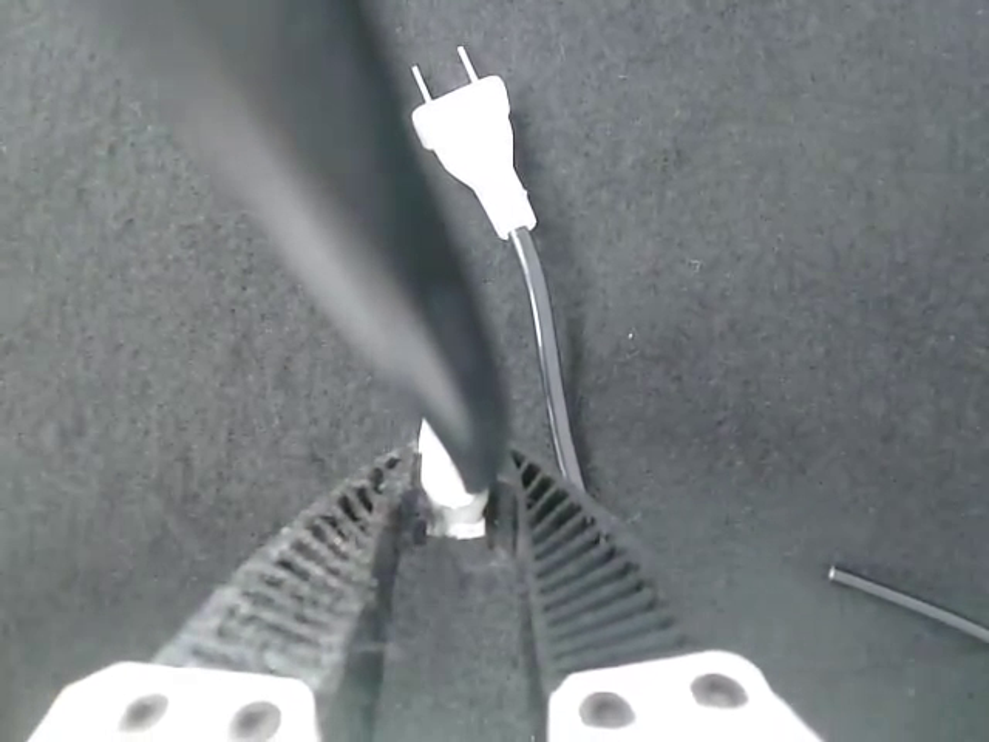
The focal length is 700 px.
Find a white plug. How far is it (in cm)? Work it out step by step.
Location: (461, 124)
Edges: (435, 153), (512, 136)
Apparent size = sqrt((512 - 435)^2 + (153 - 136)^2) = 79 px
Real size: about 2.0 cm
Distance from the camera = focal length * real size / apparent size = 700 * 2.0 / 79 = 17.7 cm
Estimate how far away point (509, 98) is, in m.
0.178
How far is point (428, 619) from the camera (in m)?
0.176
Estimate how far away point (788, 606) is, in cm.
17.0
